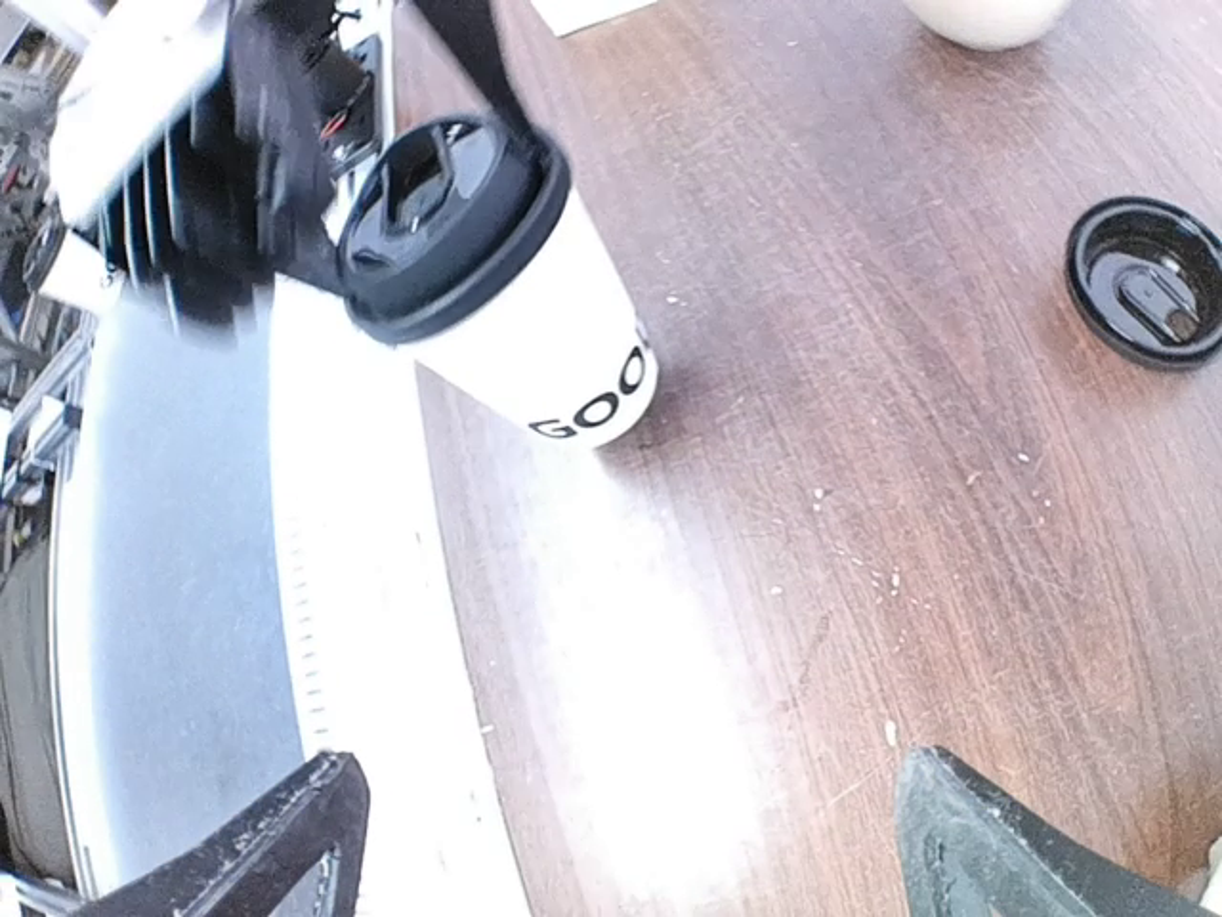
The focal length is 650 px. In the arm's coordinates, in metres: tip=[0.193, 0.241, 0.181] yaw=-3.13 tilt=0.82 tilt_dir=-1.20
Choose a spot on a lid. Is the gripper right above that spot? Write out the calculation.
Lid: pixel (1142, 266)
Spot straight below the gripper: (780, 717)
Gap right in the image ≈ 0.198 m
Gap up in the image ≈ 0.174 m
Image right, in the arm's axes = (cos(yaw), sin(yaw)) = (cos(-3.13), sin(-3.13)) = (-1.000, -0.012)
Image up, in the arm's axes = (-sin(yaw), cos(yaw)) = (0.012, -1.000)
Move = gap right × image right + gap up × image up = 0.198 × (-1.000, -0.012) + 0.174 × (0.012, -1.000) = (-0.196, -0.176) m
Target = tip + move = (0.193, 0.241) + (-0.196, -0.176) = (-0.003, 0.065) m
Length of the move = √((-0.196)² + (-0.176)²) = 0.263 m
Lined up (within 0.02 m)? 0.263 ≥ 0.02, so no
